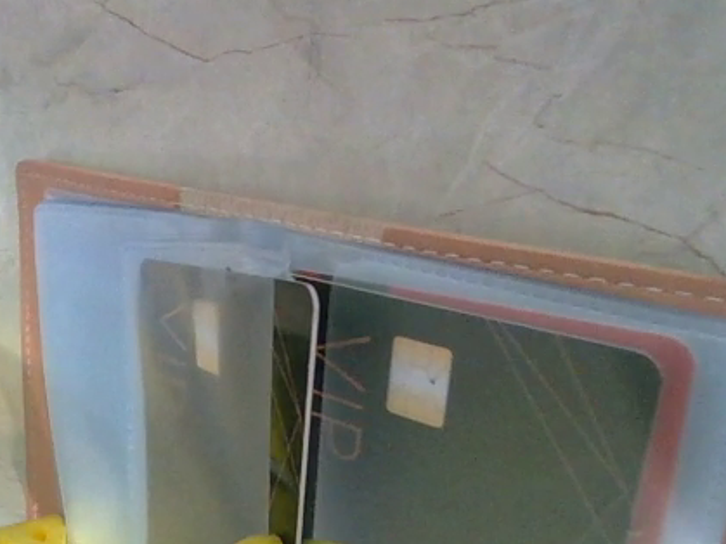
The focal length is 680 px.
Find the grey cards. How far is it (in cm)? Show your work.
Position in the image: (498, 458)
Endpoints: (321, 440), (630, 516)
Size in the image = sqrt((630 - 321)^2 + (516 - 440)^2) = 318 px
True size ≈ 4.9 cm
Distance = focal length * true size / size in the image = 680 * 4.9 / 318 = 10.5 cm
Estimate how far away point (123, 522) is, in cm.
16.2
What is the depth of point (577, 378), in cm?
9.3
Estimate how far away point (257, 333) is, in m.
0.125
